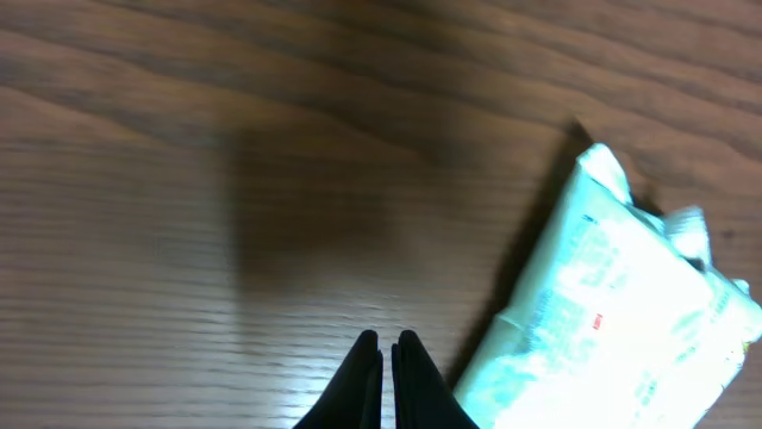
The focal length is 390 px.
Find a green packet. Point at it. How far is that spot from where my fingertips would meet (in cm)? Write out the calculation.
Where the fingertips would meet: pixel (379, 352), depth ≈ 9.5 cm
Green packet: pixel (625, 329), depth ≈ 11.9 cm
Forward = object depth - fingertip depth = 11.9 - 9.5 = 2.4 cm
Right of the fingertips ≈ 7.6 cm
Down from the fingertips ≈ 0.2 cm
Distance = √(forward² + right² + down²) = √(2.4² + 7.6² + 0.2²) = 8.0 cm
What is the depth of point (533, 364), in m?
0.117
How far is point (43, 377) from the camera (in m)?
0.117
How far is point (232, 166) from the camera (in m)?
0.121
